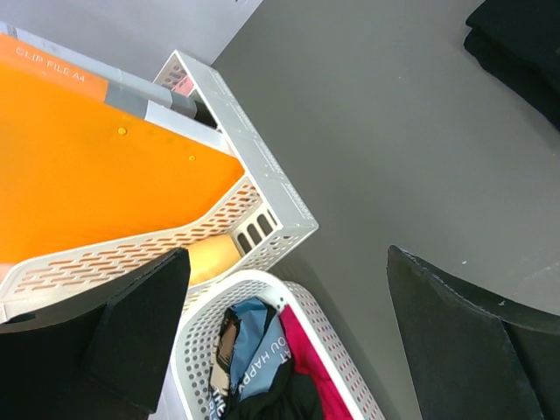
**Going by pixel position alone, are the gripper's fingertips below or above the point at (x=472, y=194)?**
Below

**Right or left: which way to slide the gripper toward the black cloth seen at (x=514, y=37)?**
Right

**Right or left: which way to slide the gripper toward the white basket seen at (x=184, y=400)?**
Left

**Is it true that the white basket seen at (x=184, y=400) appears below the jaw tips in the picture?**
Yes

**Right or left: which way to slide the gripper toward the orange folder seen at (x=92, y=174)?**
Left

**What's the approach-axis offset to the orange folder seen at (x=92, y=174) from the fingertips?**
~18.9 cm

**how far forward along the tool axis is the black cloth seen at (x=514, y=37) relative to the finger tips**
~24.5 cm

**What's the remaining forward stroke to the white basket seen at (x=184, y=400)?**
~1.7 cm

